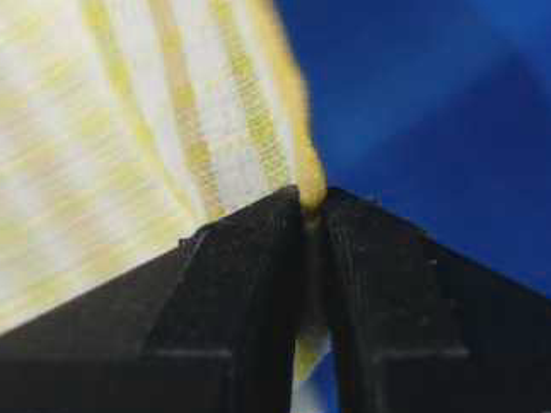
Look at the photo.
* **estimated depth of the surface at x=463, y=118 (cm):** 21.7
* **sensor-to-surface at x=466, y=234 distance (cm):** 21.1
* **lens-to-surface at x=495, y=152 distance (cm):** 21.4
